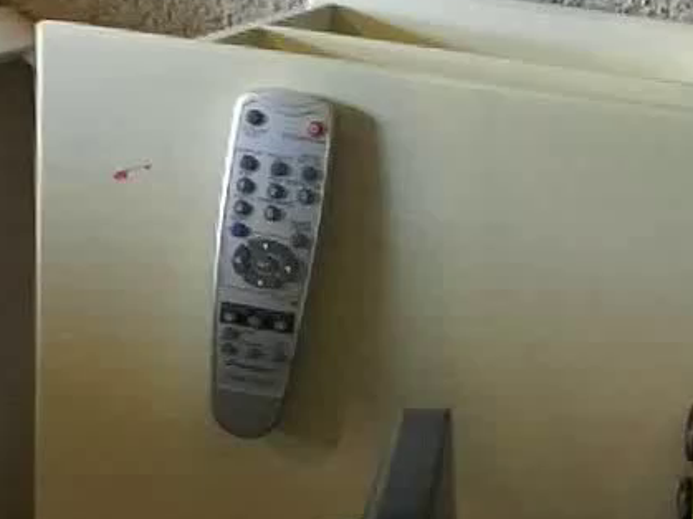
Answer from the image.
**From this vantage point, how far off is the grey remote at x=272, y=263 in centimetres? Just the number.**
58.2

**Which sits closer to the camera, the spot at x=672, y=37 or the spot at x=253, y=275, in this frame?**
spot at x=253, y=275

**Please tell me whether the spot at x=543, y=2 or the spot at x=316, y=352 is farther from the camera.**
spot at x=543, y=2

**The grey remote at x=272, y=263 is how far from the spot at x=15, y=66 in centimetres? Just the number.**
82.0

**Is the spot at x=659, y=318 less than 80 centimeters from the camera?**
Yes.

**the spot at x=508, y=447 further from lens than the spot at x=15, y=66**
No.

